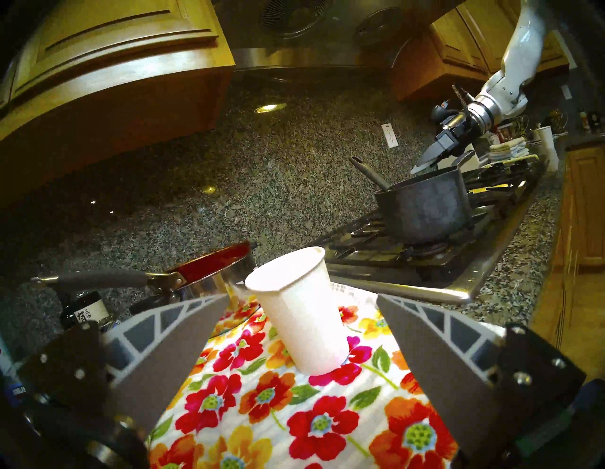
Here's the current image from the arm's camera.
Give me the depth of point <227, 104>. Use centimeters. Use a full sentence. From where the picture was taken, point <227, 104> is about 67.2 cm away.
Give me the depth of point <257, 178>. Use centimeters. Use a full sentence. From where the picture was taken, point <257, 178> is about 71.1 cm away.
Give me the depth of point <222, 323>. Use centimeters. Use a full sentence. From where the picture was taken, point <222, 323> is about 37.3 cm away.
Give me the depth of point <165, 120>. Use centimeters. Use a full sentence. From where the picture was taken, point <165, 120> is about 49.6 cm away.
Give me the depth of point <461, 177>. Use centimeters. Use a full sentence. From where the picture was taken, point <461, 177> is about 32.6 cm away.
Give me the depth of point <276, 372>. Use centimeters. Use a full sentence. From where the picture was taken, point <276, 372> is about 23.8 cm away.
